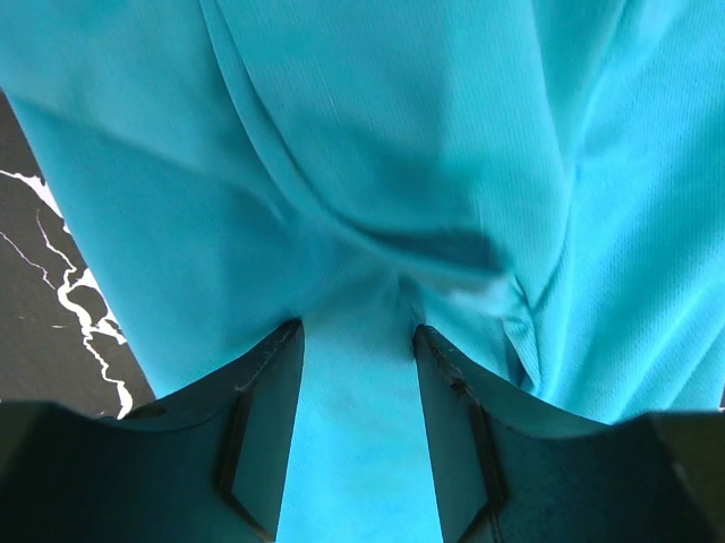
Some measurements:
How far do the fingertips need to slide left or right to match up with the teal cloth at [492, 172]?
3.7 cm right
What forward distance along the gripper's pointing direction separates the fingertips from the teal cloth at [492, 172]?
1.9 cm
